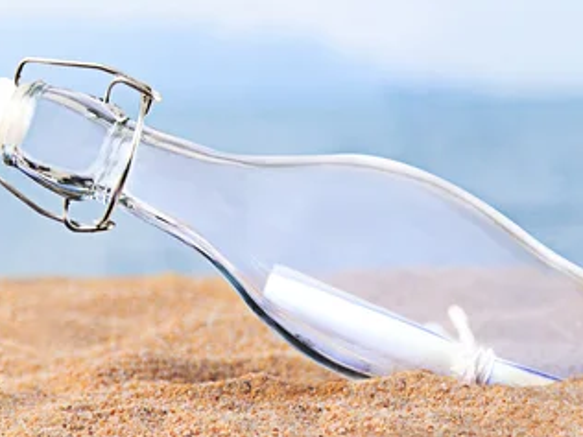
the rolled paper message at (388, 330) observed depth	60.9 centimeters.
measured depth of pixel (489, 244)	61.0 centimeters.
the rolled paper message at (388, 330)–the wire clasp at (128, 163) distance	9.1 centimeters.
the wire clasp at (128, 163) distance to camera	59.5 centimeters.
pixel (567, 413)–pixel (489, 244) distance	6.2 centimeters.
